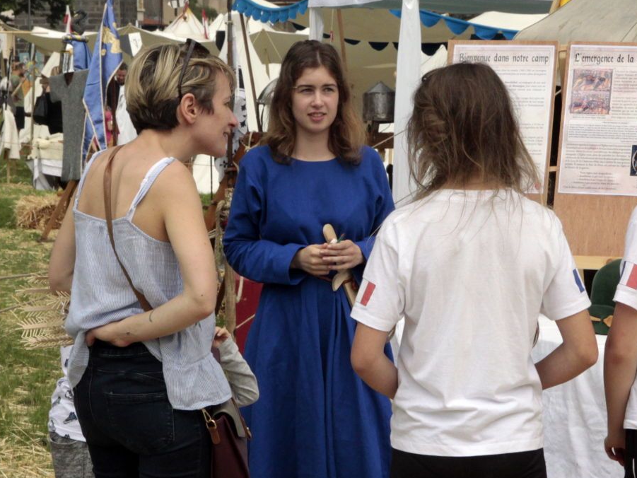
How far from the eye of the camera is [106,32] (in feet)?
40.4

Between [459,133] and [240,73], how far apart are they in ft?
34.7

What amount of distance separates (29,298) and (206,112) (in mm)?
7902

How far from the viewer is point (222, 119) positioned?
288 centimetres

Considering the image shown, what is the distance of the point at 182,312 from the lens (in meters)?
2.72

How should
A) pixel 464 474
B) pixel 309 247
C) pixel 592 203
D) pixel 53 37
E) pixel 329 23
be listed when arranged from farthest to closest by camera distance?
1. pixel 53 37
2. pixel 329 23
3. pixel 592 203
4. pixel 309 247
5. pixel 464 474

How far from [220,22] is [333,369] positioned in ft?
62.5

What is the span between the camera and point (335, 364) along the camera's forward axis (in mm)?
3841

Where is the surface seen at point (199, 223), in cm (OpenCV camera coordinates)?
(-24, -3, 276)

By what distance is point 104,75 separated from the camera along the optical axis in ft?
40.1

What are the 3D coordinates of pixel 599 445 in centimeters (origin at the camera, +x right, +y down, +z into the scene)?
(76, 56, 372)

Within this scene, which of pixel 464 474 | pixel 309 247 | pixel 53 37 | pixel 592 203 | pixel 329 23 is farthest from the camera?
pixel 53 37

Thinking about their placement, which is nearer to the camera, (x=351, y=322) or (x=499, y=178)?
(x=499, y=178)

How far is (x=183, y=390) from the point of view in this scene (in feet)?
9.15

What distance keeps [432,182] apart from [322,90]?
3.88 feet

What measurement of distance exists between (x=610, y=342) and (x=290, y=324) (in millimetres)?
1298

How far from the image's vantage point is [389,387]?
106 inches

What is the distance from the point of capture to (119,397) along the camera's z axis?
110 inches

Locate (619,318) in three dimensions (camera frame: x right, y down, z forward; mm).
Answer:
(602, 159, 2722)

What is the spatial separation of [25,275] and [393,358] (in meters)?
7.75

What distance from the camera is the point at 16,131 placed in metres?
23.2

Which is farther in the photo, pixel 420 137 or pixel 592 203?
pixel 592 203

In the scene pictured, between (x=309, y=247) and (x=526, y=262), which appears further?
(x=309, y=247)
